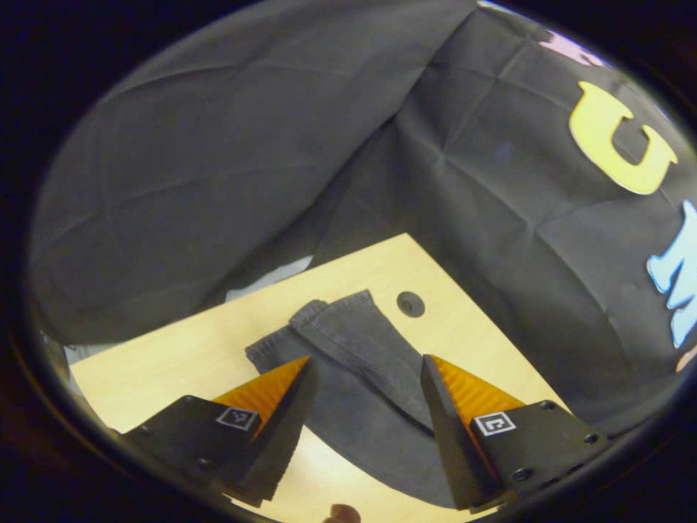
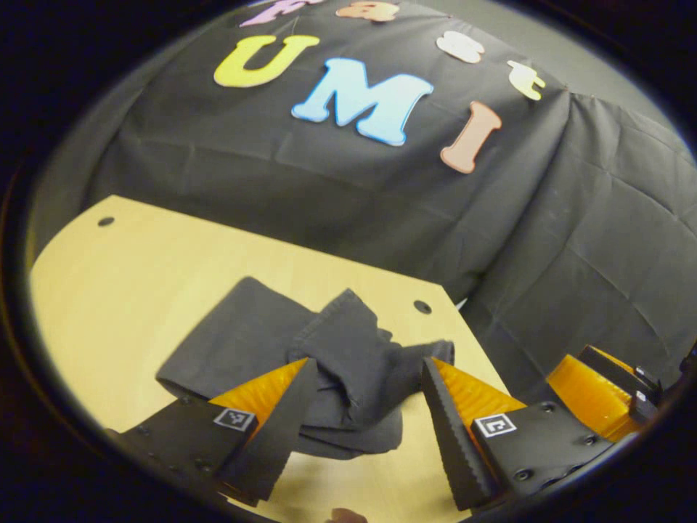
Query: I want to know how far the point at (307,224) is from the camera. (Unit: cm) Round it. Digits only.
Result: 83
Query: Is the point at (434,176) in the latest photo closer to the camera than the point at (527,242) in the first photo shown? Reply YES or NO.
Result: NO
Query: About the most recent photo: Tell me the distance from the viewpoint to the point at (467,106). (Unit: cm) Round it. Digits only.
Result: 60
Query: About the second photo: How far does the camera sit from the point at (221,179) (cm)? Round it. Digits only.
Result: 70
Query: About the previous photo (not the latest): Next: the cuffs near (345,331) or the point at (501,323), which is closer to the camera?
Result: cuffs near (345,331)
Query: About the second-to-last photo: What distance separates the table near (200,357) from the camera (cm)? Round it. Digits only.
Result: 28
